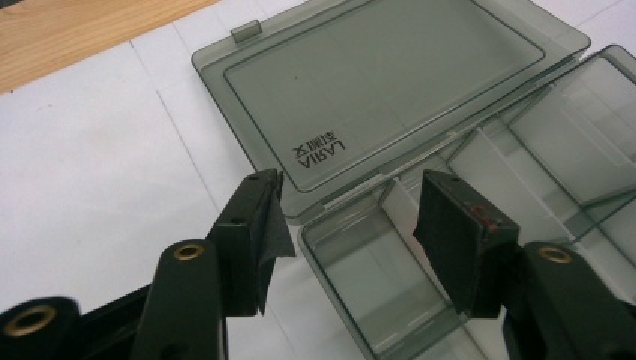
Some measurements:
Question: depth check: the surface at 392,315 vs the surface at 444,65, which is farther
a: the surface at 392,315
b: the surface at 444,65
Answer: b: the surface at 444,65

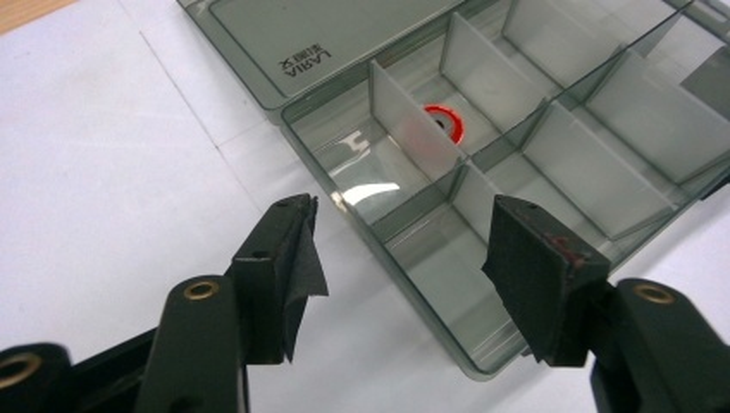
Question: depth check: the surface at 639,229 vs the surface at 52,78, which is farther
a: the surface at 639,229
b: the surface at 52,78
Answer: b: the surface at 52,78

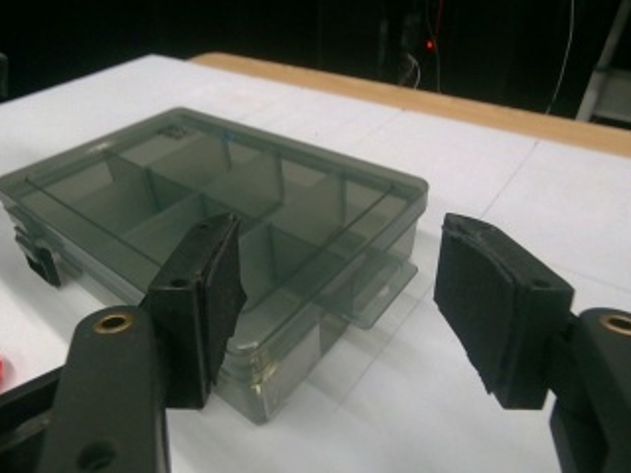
Question: depth check: the surface at 413,36 vs the surface at 229,60, which is farther
a: the surface at 413,36
b: the surface at 229,60
Answer: a: the surface at 413,36

